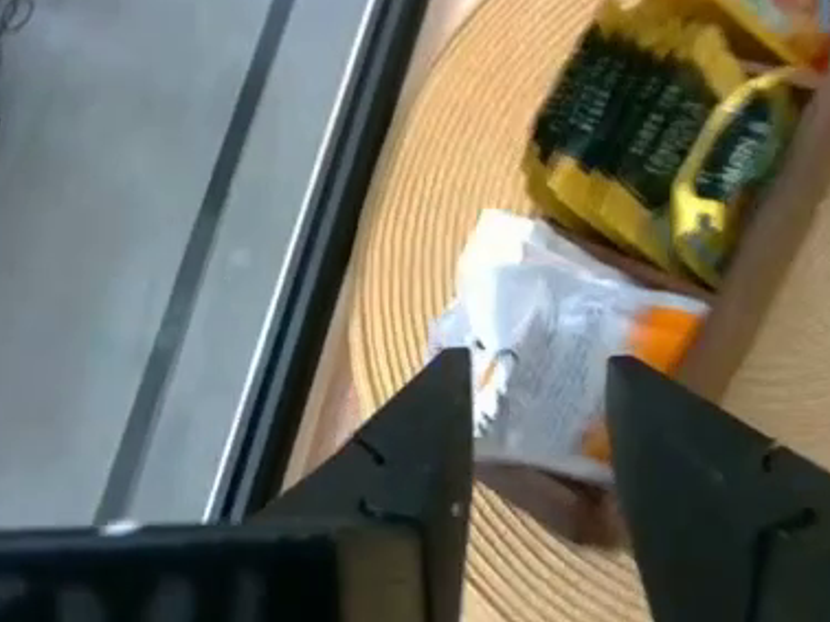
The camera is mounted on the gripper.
If the gripper swept sideways toward the tea packets @ (x=655, y=119), which of its sides, left or right, would the gripper reach last, as seen from the camera?
A: right
B: left
Answer: A: right
Would a gripper starting at the right edge of the image have more or less risk of hitting the wooden tray @ (x=828, y=100) than one at the left edge?
A: less
B: more
Answer: B: more
